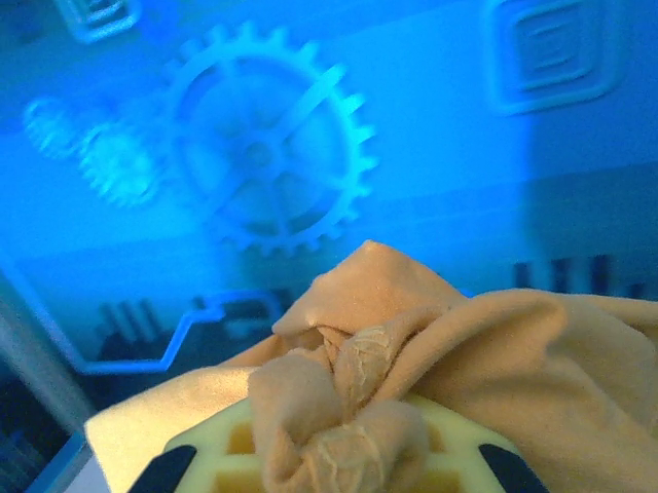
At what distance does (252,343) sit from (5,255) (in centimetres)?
45.2

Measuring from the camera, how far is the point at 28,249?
0.664 meters

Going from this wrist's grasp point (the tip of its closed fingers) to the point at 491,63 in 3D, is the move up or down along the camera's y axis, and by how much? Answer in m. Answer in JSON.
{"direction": "up", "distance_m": 0.220}

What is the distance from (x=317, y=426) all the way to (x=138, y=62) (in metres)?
0.523

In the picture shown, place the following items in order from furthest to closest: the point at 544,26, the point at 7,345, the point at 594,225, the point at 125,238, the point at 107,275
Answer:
1. the point at 7,345
2. the point at 107,275
3. the point at 125,238
4. the point at 594,225
5. the point at 544,26

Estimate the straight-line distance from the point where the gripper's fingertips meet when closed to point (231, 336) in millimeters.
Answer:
610

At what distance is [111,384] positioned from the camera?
814 millimetres

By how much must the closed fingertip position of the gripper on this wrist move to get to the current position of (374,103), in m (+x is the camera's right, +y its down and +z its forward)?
(0.047, -0.195, 0.344)

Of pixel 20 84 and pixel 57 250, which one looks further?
pixel 57 250

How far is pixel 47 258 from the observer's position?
0.666 meters

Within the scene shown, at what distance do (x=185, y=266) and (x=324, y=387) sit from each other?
1.890 feet

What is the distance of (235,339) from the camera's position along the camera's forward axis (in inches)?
26.41

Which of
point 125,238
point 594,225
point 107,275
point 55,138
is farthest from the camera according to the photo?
point 107,275

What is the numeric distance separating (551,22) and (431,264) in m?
0.286

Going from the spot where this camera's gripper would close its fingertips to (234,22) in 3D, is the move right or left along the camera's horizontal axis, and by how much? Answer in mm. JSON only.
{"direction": "left", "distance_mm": 103}

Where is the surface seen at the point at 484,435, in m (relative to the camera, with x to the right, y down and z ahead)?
(0.025, 0.030, 0.065)

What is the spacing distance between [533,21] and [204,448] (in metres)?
0.443

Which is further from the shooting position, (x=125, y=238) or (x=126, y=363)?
(x=126, y=363)

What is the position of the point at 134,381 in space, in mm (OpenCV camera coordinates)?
(-389, 260, 792)

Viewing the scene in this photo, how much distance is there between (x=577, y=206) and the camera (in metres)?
0.444

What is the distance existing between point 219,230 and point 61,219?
266mm

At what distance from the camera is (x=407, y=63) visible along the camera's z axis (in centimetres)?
41.0

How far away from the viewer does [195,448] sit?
63 millimetres

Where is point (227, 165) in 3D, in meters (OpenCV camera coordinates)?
(-0.131, -0.108, 0.514)

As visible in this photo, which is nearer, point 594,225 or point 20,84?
point 594,225

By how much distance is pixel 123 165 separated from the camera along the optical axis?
1.789 feet

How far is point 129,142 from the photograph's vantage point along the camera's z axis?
20.69 inches
